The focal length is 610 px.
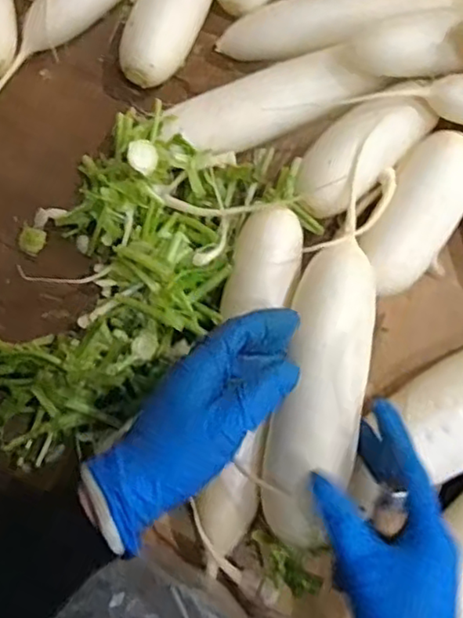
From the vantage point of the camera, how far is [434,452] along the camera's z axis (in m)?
0.490

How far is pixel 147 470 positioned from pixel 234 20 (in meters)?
0.427

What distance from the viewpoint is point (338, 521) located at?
41.0 centimetres

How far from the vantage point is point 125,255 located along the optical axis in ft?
1.679

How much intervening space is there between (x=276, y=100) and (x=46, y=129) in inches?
8.83

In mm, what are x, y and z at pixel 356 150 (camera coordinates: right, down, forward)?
(103, -137, 512)

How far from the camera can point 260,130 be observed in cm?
52.6

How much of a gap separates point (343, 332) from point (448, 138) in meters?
0.215

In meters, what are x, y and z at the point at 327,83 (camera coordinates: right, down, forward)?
(0.085, -0.204, 0.531)

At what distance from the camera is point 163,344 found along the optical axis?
503 mm

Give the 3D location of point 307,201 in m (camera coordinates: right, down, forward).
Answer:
(0.062, -0.094, 0.513)

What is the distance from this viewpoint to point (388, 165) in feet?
1.758

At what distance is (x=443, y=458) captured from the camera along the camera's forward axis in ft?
1.623

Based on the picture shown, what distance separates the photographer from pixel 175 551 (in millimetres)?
501

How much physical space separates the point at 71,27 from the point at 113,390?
1.098 ft

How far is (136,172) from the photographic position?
0.500 m
